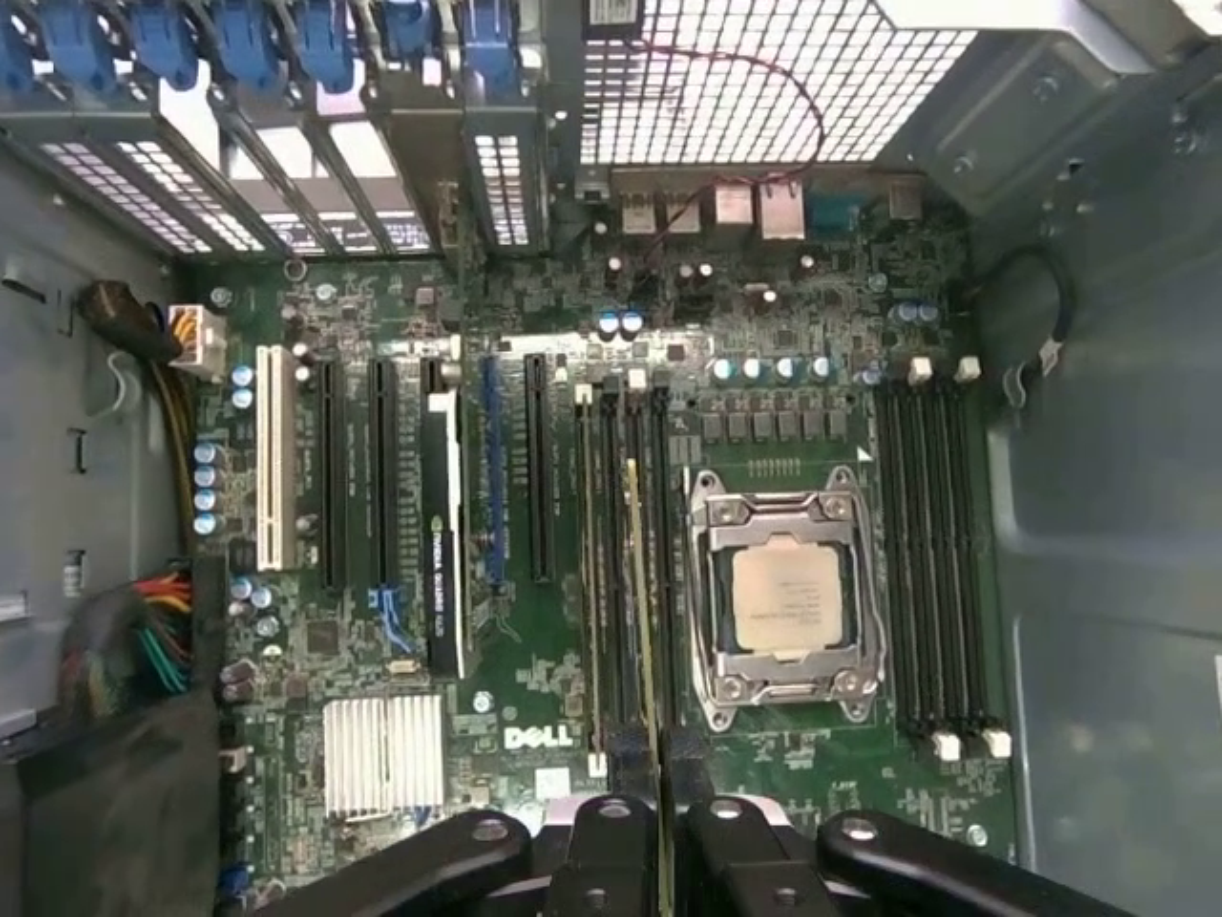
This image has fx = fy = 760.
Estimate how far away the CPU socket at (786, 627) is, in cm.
30.2
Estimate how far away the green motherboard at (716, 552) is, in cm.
30.4
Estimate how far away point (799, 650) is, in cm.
29.8
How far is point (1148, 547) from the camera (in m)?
0.234
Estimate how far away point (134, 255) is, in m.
0.271
